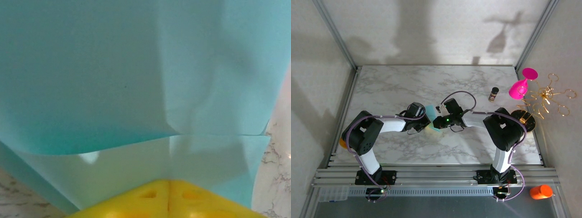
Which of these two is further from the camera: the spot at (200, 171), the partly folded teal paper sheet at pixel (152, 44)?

the spot at (200, 171)

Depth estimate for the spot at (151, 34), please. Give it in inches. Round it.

3 inches

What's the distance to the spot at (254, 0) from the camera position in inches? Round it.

3 inches

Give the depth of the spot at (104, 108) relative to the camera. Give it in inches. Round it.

3 inches

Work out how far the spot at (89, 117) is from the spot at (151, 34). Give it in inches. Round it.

1 inch

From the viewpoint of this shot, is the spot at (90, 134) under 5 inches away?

yes

